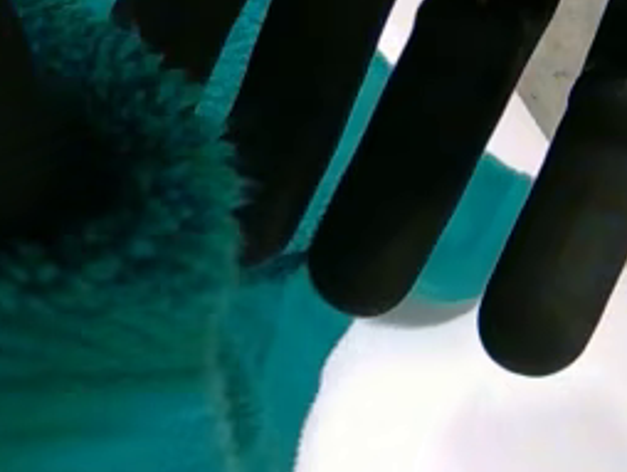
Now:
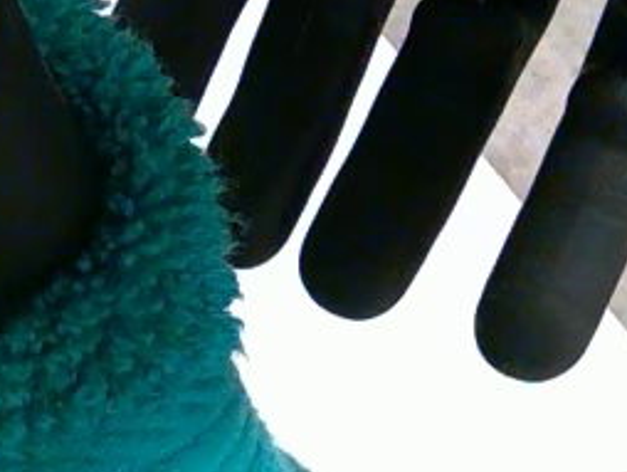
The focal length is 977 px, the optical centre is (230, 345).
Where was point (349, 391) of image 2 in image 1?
[472, 418]
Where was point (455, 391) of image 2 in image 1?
[570, 442]
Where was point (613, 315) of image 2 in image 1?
out of view
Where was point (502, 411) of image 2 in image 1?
out of view
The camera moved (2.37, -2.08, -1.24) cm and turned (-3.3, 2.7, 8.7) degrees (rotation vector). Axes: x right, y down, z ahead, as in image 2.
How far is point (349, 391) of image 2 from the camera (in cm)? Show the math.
Match in image 1: (472, 418)
Lens distortion: small
Corrected for the turn = (472, 418) rotated by (3.3, -2.7, -8.7) degrees = (427, 328)
Disparity in x = 427 − 349 = 78 px
Pixels from centre = 427 − 230 = 197 px
Depth = (focal length × move right − pixels from centre × move ahead) / disparity = (977 × 2.37 − 197 × (-1.24)) / 78 = (2315.49 − (-244.28)) / 78 = 2559.77 / 78 = 32.8 cm
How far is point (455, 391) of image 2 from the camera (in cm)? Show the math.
Match in image 1: (570, 442)
Lens distortion: small
Corrected for the turn = (570, 442) rotated by (3.3, -2.7, -8.7) degrees = (525, 337)
Disparity in x = 525 − 455 = 70 px
Pixels from centre = 525 − 230 = 295 px
Depth = (focal length × move right − pixels from centre × move ahead) / disparity = (977 × 2.37 − 295 × (-1.24)) / 70 = (2315.49 − (-365.8)) / 70 = 2681.29 / 70 = 38.3 cm
